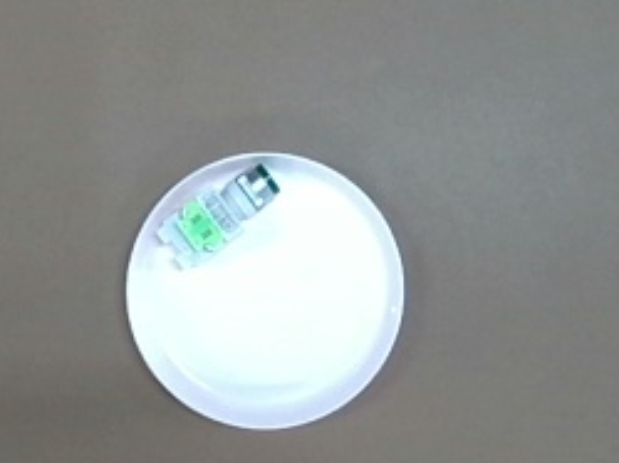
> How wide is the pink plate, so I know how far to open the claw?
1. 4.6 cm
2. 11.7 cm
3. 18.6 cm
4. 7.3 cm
3.
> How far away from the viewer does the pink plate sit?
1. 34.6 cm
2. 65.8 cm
2.
